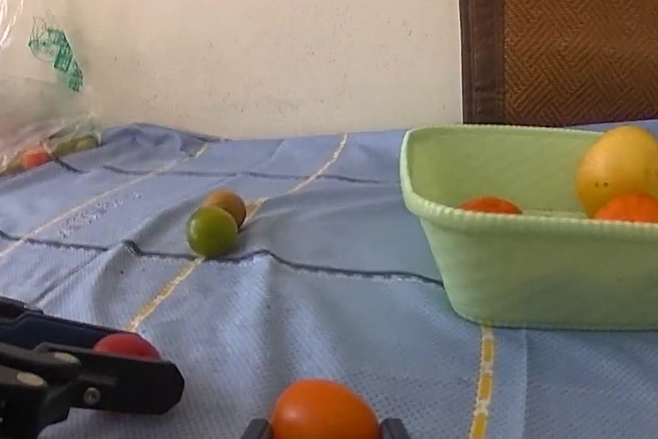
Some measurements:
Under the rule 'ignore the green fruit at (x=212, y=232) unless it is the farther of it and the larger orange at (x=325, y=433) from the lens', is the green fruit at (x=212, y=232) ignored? No.
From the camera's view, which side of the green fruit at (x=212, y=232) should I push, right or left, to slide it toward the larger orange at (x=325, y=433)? Left.
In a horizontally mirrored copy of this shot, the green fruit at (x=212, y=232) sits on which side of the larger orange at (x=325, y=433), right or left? Right.
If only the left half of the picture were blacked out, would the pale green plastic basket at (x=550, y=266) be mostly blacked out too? No.
